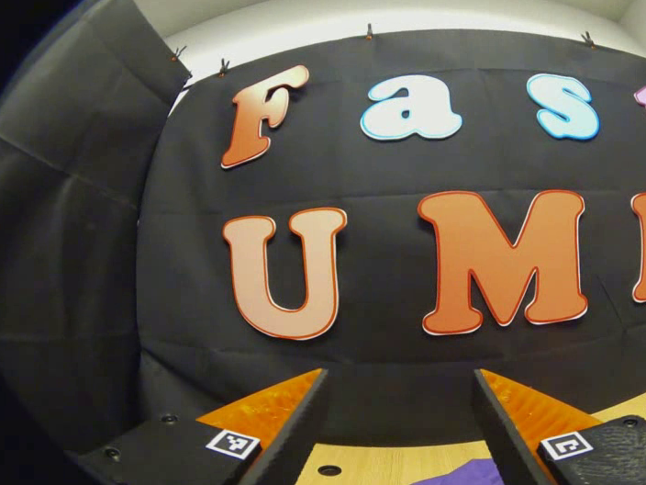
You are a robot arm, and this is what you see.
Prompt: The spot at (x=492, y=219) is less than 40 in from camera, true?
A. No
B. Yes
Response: B

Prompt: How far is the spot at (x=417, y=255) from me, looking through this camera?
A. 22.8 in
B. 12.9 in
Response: A

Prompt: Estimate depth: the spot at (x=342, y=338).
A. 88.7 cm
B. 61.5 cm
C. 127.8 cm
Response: B

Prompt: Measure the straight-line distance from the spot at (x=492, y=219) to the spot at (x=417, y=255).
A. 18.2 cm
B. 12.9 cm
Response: A

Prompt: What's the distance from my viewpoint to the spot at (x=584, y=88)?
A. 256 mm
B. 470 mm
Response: B

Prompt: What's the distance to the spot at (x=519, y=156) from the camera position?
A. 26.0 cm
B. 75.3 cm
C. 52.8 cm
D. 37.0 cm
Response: C

